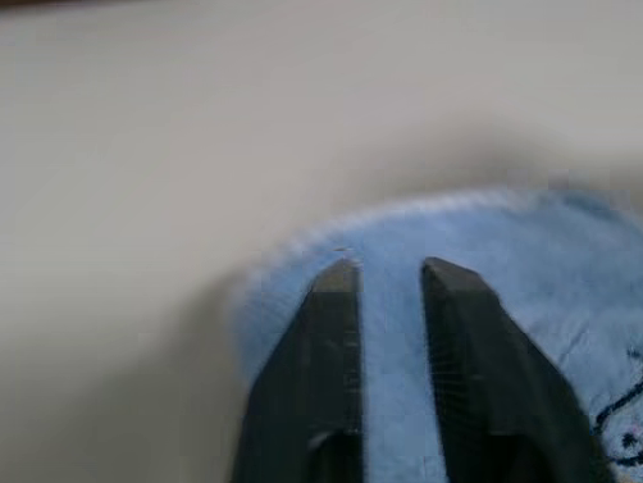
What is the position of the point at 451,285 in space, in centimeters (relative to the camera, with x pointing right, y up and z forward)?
(2.1, -0.7, 8.1)

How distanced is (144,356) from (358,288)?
0.10m

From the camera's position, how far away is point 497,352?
0.07 meters

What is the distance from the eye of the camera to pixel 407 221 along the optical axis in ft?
0.58

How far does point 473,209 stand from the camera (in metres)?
0.19

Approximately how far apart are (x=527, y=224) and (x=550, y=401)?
0.13 m

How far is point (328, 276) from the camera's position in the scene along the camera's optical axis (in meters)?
0.09

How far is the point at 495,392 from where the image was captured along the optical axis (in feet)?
0.21

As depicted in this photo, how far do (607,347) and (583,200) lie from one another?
0.06 m

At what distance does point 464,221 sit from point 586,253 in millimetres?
44

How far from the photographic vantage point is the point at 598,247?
17.6 cm

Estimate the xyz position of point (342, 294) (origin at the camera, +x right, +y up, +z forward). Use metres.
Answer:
(0.003, -0.009, 0.082)

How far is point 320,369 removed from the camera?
6.7 centimetres

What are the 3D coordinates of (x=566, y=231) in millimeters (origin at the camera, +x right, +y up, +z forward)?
(89, 4, 179)

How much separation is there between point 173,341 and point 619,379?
13.7 centimetres

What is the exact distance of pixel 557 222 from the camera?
0.594ft

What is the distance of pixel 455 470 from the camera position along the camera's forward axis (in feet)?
0.22
